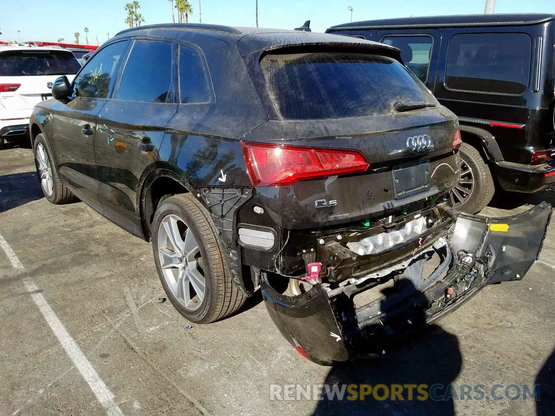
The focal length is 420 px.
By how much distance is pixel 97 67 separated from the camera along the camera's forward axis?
3.89 metres

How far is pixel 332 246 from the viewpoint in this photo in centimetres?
222

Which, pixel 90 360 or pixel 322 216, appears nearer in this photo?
pixel 322 216

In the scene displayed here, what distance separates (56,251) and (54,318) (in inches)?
47.0

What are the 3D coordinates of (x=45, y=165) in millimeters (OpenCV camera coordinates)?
(-2741, -498, 5000)

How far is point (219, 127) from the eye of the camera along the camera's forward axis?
2332mm

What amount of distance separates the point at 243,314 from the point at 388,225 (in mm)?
1234

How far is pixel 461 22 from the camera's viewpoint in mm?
4582

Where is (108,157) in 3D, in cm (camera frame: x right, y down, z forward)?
(-134, -40, 335)

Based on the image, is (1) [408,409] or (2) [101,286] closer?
(1) [408,409]

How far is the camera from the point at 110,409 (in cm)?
216

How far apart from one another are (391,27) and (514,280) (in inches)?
140

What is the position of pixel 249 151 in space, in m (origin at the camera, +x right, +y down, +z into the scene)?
(-0.14, -0.29, 2.14)

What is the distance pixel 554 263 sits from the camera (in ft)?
12.2

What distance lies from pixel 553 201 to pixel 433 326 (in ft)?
11.5

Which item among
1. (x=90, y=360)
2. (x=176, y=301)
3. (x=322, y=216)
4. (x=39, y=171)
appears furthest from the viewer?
(x=39, y=171)

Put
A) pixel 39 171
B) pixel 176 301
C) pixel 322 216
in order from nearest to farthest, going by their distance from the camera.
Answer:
1. pixel 322 216
2. pixel 176 301
3. pixel 39 171

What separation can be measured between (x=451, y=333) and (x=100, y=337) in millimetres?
2270

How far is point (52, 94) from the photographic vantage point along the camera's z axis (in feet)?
13.3

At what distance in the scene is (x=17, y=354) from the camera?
8.39 ft

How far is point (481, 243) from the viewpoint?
3.12 metres

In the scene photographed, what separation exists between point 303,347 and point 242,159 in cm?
104
